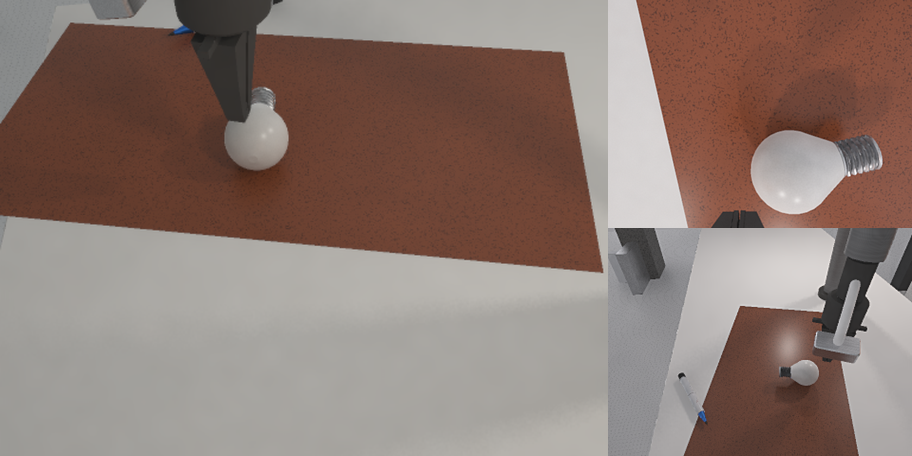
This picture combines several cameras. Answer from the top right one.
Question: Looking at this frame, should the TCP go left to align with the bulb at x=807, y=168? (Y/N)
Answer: N

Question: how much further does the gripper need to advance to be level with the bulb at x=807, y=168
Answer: 2.8 cm

